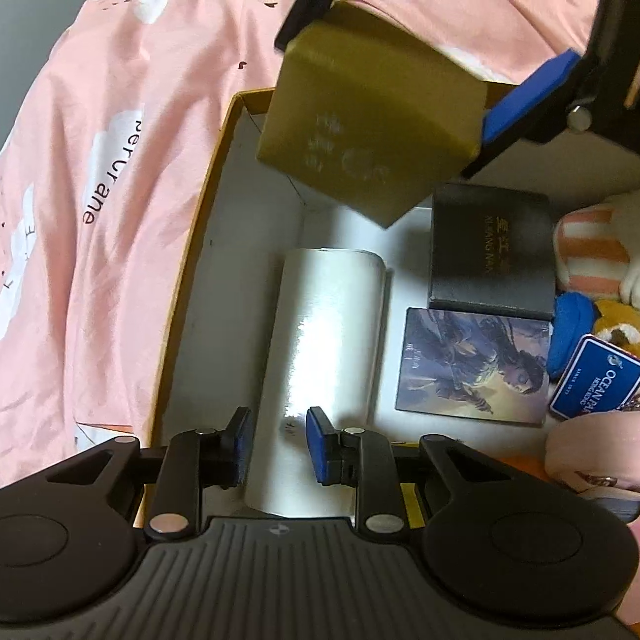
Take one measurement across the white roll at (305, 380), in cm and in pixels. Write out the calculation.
Real size ≈ 6.3 cm
Endpoints: (265, 373), (372, 392)
Apparent size = √((372 − 265)² + (392 − 373)²) = 109 px
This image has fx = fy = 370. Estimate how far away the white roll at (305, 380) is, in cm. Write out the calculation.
Distance from the camera = focal length × real size / apparent size = 370 × 6.3 / 109 = 21.4 cm
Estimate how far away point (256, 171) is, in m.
0.179
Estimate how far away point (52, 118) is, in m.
0.345
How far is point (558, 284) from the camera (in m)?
0.157
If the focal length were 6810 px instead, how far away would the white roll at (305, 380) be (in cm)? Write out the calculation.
Distance from the camera = focal length × real size / apparent size = 6810 × 6.3 / 109 = 393.6 cm
